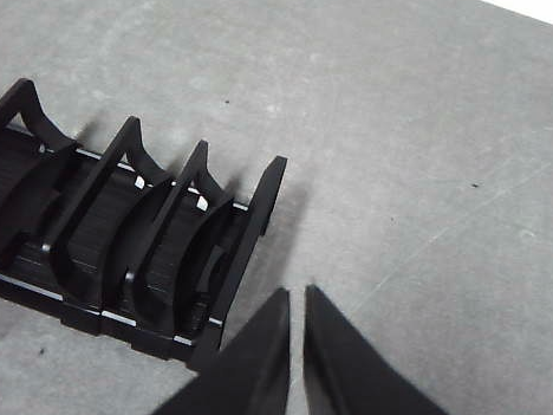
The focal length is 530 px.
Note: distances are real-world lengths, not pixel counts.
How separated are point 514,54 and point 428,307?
34.5 cm

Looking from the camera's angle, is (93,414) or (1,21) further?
(1,21)

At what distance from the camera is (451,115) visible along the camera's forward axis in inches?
19.71

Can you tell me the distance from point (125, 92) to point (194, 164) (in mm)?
157

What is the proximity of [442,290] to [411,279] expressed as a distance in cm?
2.3

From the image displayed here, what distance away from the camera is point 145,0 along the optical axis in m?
0.518

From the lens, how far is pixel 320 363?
9.1cm

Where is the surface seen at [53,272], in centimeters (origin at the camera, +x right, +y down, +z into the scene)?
(-11.7, 3.4, 28.8)

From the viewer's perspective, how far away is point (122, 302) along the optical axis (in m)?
0.333

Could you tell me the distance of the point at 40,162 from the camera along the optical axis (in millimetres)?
364

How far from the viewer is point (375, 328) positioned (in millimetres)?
366

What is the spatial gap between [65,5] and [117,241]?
0.273 metres

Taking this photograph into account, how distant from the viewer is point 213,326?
0.271 meters

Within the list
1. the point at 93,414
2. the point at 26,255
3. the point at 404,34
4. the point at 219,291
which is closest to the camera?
the point at 219,291

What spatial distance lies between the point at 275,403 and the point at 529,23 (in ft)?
2.144

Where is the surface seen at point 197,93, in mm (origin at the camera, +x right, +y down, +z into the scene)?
(-68, -99, 461)

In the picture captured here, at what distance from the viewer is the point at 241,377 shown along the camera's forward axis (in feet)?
0.274

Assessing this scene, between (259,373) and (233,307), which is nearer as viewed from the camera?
(259,373)

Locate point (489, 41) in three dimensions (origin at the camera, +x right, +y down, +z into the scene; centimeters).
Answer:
(23.8, -18.5, 58.0)

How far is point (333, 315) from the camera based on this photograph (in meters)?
0.105

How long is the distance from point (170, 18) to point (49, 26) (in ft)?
0.354

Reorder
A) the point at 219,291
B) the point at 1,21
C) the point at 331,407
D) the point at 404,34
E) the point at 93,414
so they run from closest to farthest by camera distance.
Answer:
the point at 331,407 → the point at 219,291 → the point at 93,414 → the point at 1,21 → the point at 404,34

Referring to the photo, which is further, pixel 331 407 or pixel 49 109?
pixel 49 109
